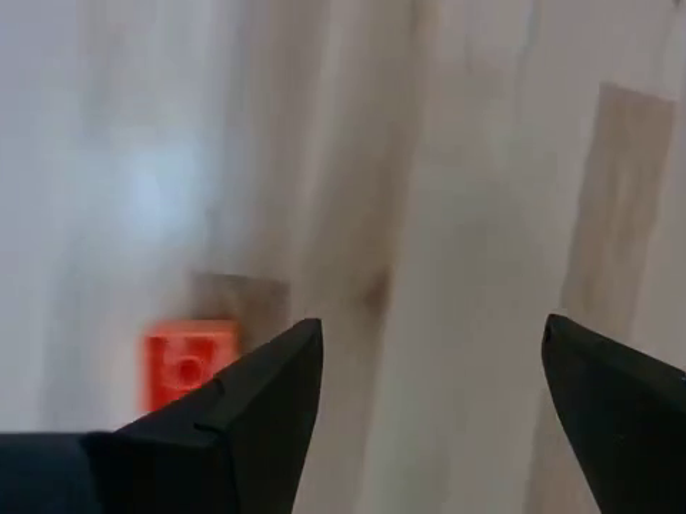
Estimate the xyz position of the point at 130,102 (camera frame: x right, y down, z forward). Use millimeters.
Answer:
(-82, -60, 188)

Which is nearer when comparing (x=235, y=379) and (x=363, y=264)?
(x=235, y=379)

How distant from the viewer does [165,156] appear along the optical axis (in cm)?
19.2

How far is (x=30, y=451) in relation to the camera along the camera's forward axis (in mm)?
38

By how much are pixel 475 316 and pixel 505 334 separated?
0.019m

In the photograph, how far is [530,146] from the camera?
0.214 meters

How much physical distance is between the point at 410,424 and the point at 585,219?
5.29 inches

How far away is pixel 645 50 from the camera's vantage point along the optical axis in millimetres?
218

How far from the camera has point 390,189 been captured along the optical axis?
0.207 meters

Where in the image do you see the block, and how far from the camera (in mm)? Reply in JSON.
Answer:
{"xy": [190, 363], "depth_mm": 181}

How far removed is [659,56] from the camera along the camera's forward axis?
21.9cm

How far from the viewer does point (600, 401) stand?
0.077 metres

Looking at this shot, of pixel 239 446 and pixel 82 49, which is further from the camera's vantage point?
pixel 82 49

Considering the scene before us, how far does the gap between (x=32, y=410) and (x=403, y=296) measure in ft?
0.520

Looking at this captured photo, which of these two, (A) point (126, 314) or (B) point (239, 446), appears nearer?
(B) point (239, 446)

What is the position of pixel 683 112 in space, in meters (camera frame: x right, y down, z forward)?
(0.178, -0.076, 0.224)

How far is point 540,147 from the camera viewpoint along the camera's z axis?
0.706 feet

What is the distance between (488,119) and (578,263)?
0.283 feet
